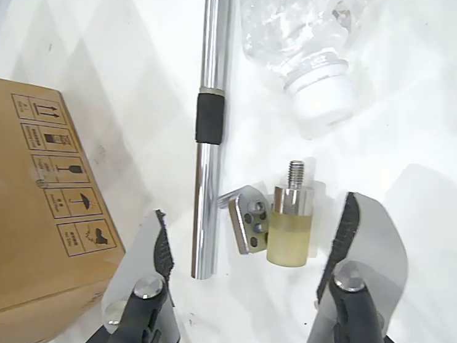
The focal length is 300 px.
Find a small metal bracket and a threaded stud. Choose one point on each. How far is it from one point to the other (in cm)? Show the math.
Small metal bracket: pixel (246, 223), depth ~ 18.7 cm
Threaded stud: pixel (292, 219), depth ~ 16.8 cm
Gap in the image plane ~ 2.7 cm
Depth gap = 18.7 - 16.8 = 1.9 cm
Total distance = sqrt(gap in the image plane**2 + depth gap**2) = sqrt(2.7**2 + 1.9**2) = 3.3 cm
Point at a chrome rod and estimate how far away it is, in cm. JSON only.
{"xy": [210, 109], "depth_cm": 19.8}
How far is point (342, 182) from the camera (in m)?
0.169
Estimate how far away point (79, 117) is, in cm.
32.1
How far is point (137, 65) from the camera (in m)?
0.255
